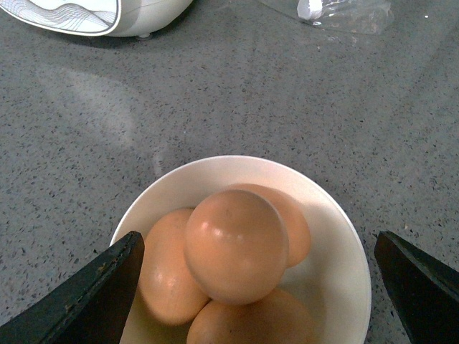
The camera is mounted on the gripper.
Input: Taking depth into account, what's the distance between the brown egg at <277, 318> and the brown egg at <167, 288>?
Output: 49 millimeters
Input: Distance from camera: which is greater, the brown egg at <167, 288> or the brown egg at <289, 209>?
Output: the brown egg at <289, 209>
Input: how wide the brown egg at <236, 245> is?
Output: 38 millimeters
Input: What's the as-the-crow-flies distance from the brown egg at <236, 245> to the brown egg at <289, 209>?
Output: 61 millimeters
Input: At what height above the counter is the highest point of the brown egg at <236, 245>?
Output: 86 millimeters
